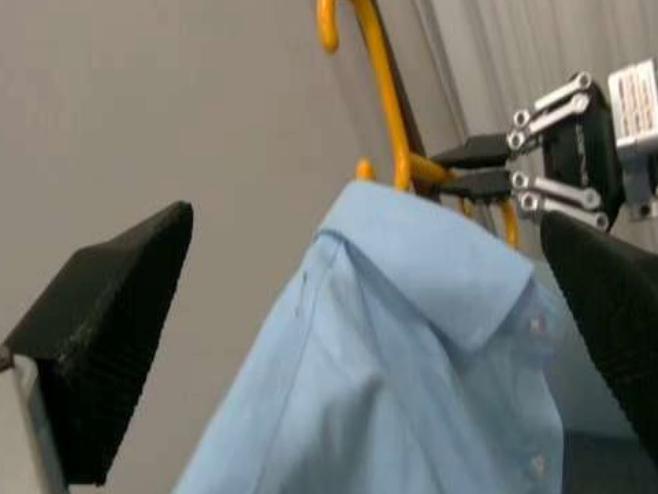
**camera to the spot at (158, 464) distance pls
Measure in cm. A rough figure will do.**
It's roughly 66 centimetres from the lens.

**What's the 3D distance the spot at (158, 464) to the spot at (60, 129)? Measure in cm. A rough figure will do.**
Best guess: 38 centimetres.

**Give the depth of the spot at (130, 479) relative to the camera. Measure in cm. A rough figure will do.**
62 centimetres from the camera.

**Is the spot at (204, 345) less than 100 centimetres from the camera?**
yes

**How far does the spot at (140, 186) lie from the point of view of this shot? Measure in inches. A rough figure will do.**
Depth: 26 inches.

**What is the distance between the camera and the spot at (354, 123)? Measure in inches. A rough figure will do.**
38 inches, roughly.

